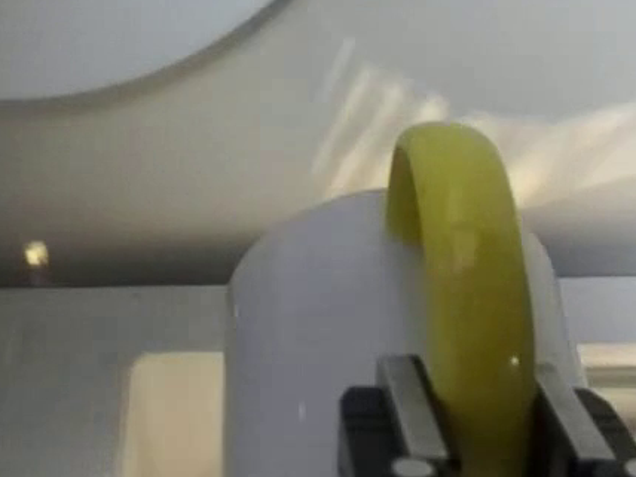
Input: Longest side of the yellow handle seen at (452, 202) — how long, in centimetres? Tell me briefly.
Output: Maybe 6.2 centimeters.
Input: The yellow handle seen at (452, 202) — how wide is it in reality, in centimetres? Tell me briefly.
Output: Probably around 1.6 centimeters.
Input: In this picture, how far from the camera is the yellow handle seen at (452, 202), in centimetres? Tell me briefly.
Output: 16.2 centimeters from the camera.
